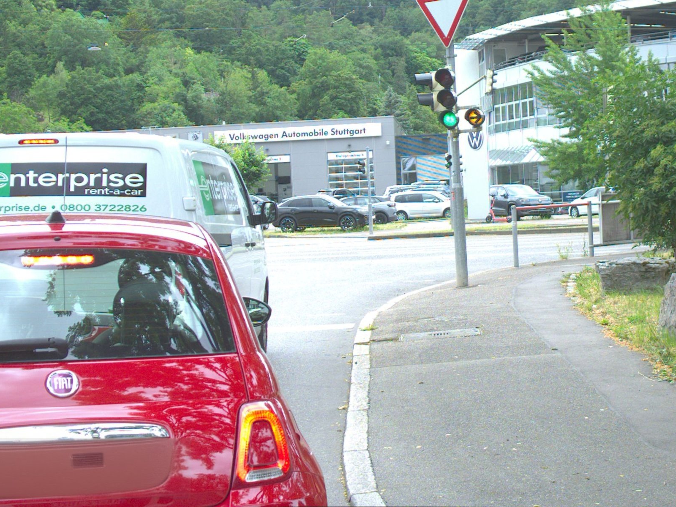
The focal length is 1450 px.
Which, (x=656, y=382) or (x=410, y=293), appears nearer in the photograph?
(x=656, y=382)

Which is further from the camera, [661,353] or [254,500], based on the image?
[661,353]

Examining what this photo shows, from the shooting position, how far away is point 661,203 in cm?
1811

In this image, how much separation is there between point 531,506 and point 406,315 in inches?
370

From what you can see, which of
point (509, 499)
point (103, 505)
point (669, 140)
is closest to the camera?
point (103, 505)

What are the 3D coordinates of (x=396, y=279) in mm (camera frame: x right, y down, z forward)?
(933, 409, 22888)

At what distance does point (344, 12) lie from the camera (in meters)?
37.0

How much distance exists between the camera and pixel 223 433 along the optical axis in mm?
4220

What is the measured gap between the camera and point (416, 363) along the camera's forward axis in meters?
12.0

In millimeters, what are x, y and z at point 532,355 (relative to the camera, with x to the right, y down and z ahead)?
(1620, 848, 12027)

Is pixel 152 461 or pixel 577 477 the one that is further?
pixel 577 477

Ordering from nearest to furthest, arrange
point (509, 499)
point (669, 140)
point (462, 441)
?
point (509, 499)
point (462, 441)
point (669, 140)

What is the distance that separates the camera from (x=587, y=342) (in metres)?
12.5

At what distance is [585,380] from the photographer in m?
10.4

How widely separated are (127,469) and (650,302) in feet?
37.9

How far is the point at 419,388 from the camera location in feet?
34.9

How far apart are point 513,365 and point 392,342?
234 cm

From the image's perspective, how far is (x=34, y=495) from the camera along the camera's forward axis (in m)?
4.06

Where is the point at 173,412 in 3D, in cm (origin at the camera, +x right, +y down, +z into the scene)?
(-48, 46, 424)

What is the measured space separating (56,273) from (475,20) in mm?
15450

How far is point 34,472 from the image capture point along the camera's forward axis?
406 centimetres

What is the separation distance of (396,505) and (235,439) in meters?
2.95

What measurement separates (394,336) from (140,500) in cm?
1011
